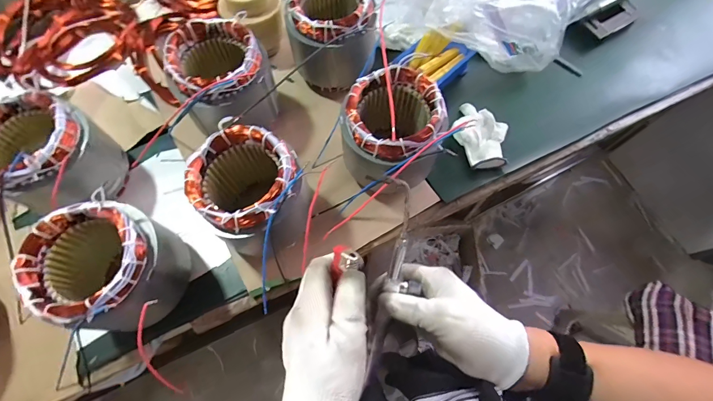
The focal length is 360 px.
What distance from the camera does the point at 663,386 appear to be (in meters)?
0.265

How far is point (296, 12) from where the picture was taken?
57.5 cm

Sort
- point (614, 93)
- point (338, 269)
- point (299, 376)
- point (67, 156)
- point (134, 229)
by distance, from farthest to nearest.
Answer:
point (614, 93) > point (67, 156) > point (134, 229) > point (338, 269) > point (299, 376)

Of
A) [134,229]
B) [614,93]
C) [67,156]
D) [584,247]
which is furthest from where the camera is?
[584,247]

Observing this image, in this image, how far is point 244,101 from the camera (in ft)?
1.903

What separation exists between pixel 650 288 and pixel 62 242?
125.2 centimetres

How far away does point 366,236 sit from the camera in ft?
1.999

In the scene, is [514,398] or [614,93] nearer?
[514,398]

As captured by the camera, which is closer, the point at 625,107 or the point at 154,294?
the point at 154,294

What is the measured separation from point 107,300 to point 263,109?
0.373 metres

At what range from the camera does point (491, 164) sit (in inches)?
25.22

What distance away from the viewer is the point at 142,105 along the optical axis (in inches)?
27.49

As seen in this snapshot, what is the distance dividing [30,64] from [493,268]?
4.930ft

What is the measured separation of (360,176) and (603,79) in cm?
56.6

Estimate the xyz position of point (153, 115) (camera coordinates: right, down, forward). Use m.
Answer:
(-0.387, -0.163, 0.684)

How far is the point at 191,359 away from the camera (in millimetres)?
1240

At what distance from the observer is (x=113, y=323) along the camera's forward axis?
1.615 feet

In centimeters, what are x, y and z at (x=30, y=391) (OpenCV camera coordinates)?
(-46.5, 27.2, 51.0)

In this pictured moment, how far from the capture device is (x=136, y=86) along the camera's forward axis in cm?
72.0

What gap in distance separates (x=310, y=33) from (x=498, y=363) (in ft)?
1.756

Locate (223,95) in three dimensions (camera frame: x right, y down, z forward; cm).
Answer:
(-20.2, -16.0, 54.5)

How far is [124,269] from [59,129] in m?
0.236

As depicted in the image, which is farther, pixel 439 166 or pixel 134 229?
pixel 439 166
